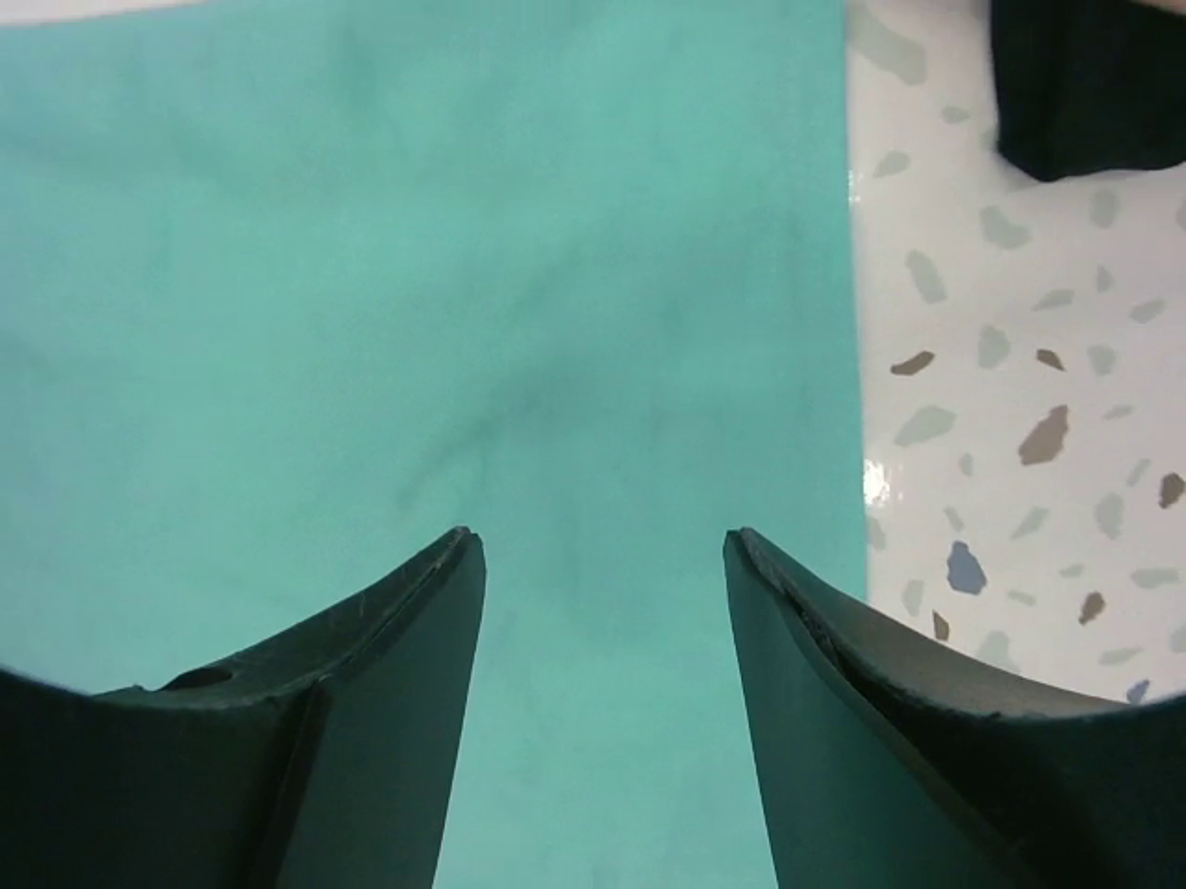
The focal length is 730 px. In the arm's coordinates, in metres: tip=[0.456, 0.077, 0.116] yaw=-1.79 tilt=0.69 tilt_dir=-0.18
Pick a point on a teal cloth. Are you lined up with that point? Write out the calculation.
Teal cloth: at (367, 273)
Going straight down, the gripper lands at: (614, 451)
Offset right in the picture ≈ -0.081 m
Offset up in the picture ≈ 0.060 m
Picture right, in the arm's axes = (cos(yaw), sin(yaw)) = (cos(-1.79), sin(-1.79)) = (-0.217, -0.976)
Picture up, in the arm's axes = (-sin(yaw), cos(yaw)) = (0.976, -0.217)
Move = offset right × picture right + offset up × picture up = -0.081 × (-0.217, -0.976) + 0.060 × (0.976, -0.217) = (0.076, 0.066) m
Goal = tip + move = (0.456, 0.077) + (0.076, 0.066) = (0.532, 0.143) m
Length of the move = √(0.076² + 0.066²) = 0.101 m
Lined up (within 0.02 m)? 0.101 ≥ 0.02, so no
